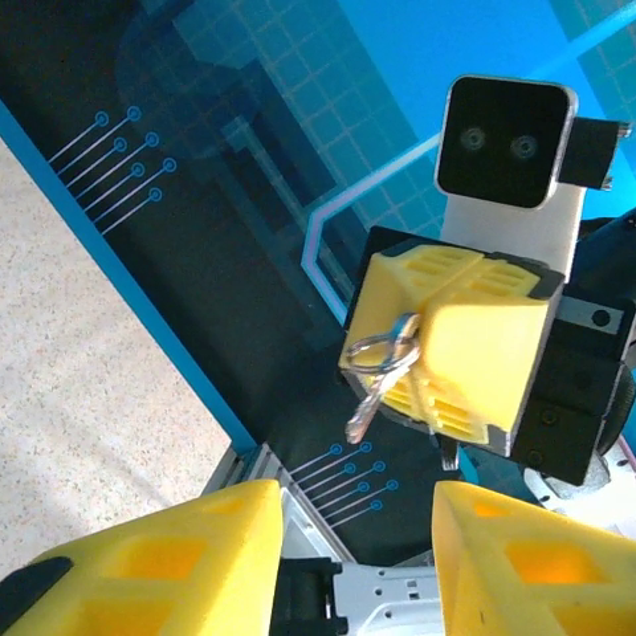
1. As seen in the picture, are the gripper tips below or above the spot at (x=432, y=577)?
above
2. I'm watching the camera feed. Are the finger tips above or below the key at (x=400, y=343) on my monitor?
below
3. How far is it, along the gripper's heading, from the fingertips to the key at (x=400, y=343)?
3.1 cm
